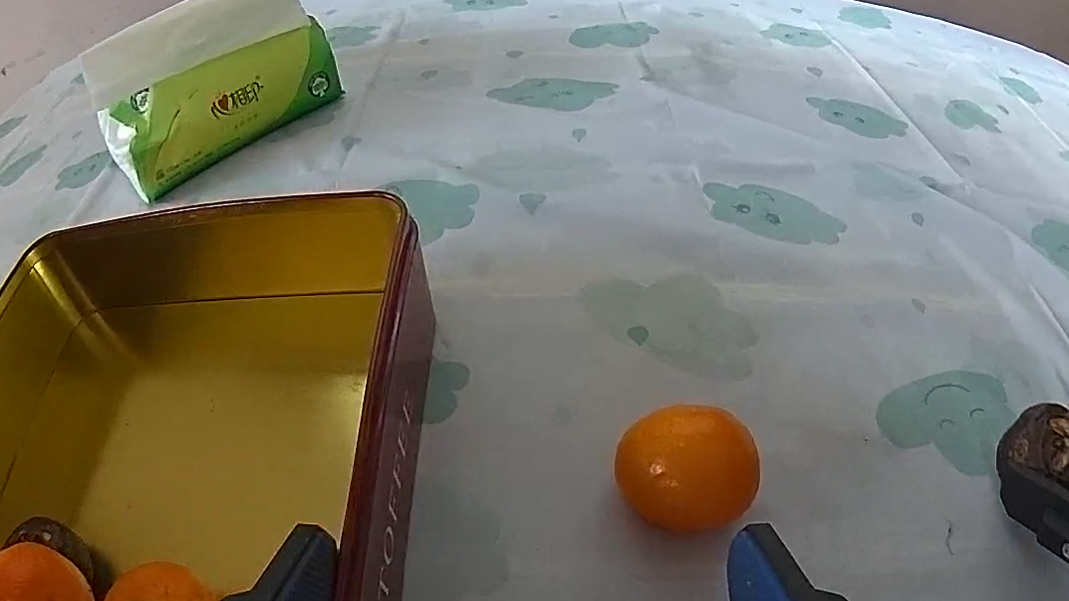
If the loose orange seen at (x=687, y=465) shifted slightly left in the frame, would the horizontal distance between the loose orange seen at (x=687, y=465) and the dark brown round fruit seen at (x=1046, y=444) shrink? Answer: no
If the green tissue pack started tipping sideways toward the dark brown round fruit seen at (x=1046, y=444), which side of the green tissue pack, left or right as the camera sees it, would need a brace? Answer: right
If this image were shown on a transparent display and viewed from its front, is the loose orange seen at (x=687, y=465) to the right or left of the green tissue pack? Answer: right
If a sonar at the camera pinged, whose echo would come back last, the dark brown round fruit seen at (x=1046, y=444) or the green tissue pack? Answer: the green tissue pack
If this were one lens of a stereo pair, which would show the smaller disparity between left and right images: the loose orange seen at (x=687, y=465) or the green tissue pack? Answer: the green tissue pack
